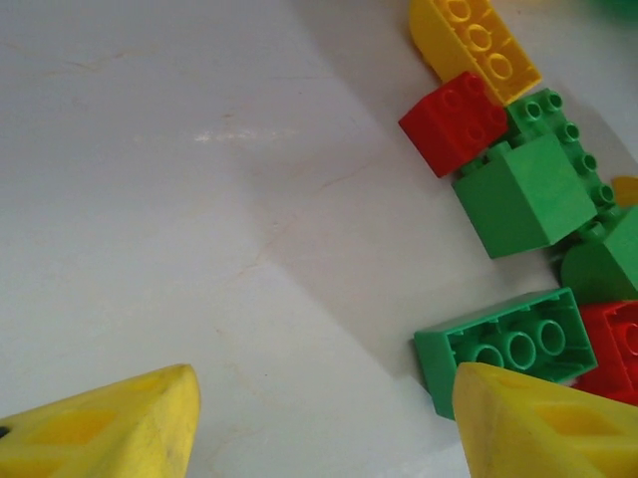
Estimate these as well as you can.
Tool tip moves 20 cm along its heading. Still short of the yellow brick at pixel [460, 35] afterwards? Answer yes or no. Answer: No
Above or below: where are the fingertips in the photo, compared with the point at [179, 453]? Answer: Above
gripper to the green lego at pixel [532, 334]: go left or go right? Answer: right
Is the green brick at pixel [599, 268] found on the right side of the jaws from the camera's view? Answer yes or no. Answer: Yes
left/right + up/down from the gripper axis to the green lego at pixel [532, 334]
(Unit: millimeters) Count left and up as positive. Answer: (-79, -25)
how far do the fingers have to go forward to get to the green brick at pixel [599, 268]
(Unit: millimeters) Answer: 72
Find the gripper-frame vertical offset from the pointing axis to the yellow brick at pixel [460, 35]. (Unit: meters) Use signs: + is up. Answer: 0.079
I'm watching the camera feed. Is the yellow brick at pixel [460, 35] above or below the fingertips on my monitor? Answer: Above
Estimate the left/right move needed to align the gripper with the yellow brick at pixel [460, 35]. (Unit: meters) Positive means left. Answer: -0.060
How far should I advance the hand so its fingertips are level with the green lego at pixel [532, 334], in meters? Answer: 0.049
